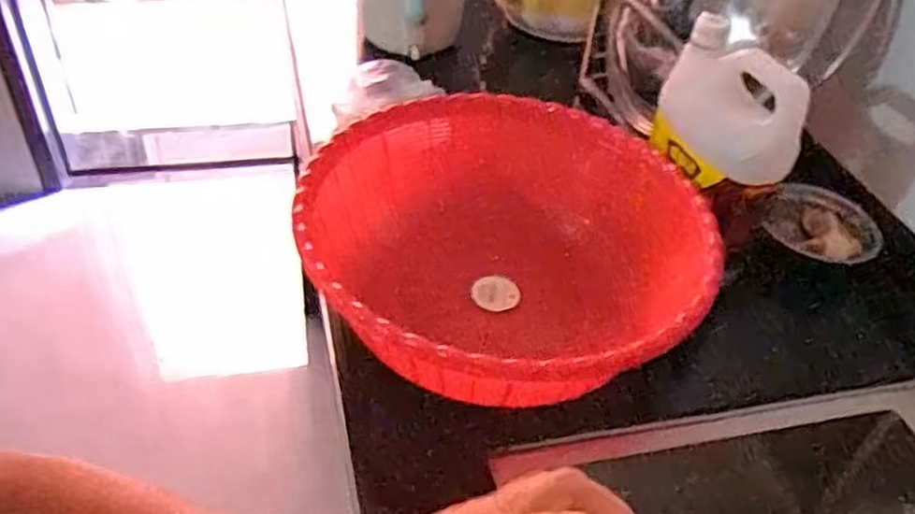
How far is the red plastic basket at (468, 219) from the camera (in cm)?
68.2
